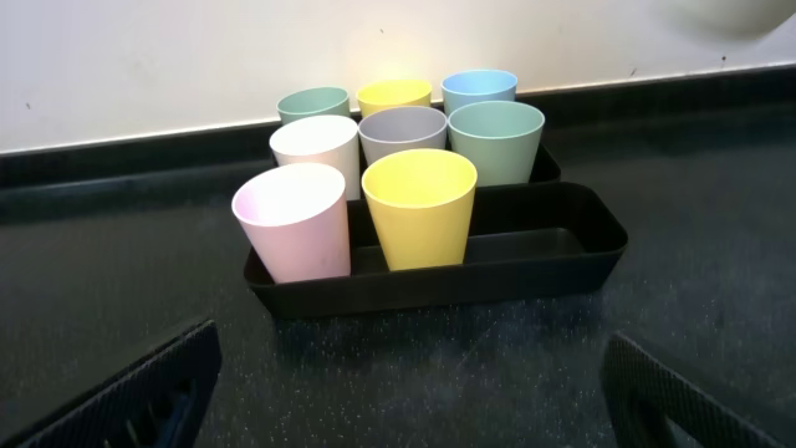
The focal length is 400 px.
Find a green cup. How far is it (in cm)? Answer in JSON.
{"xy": [495, 126], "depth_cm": 36.9}
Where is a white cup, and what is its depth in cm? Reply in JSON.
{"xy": [302, 141], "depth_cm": 36.7}
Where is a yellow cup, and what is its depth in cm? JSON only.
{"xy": [418, 181], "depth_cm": 29.8}
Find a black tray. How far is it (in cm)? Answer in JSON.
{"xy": [549, 237], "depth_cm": 33.3}
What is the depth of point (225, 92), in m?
0.473
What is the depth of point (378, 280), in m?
0.265
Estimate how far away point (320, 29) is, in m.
0.436
